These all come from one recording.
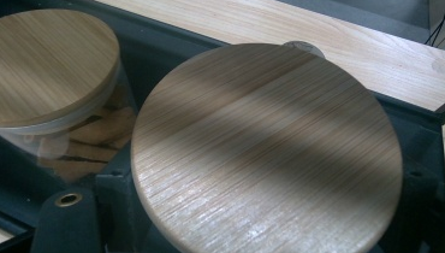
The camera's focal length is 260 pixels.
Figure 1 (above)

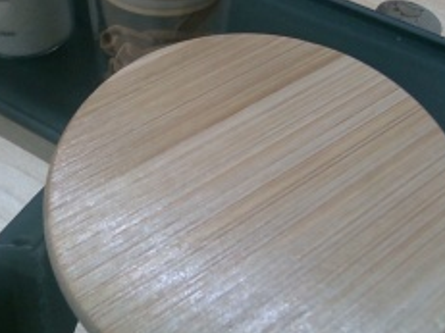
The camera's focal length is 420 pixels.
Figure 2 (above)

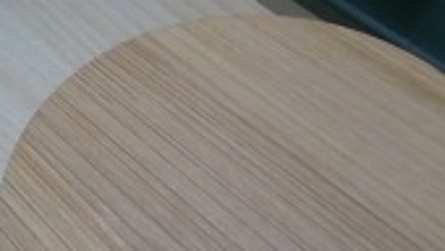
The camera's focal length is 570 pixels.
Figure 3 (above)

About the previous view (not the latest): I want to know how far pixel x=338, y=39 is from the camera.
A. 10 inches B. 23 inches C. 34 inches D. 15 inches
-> A.
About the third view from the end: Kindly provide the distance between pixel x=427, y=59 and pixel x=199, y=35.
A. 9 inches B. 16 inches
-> A.
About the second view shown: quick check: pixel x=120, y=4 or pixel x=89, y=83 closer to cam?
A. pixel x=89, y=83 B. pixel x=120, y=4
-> B.
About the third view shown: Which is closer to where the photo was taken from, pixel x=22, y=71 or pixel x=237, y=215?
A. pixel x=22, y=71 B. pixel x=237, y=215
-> B.
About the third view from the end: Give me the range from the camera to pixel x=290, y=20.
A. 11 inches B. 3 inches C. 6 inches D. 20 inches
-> A.
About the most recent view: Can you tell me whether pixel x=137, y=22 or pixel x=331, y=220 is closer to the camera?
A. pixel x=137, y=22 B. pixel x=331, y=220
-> B.
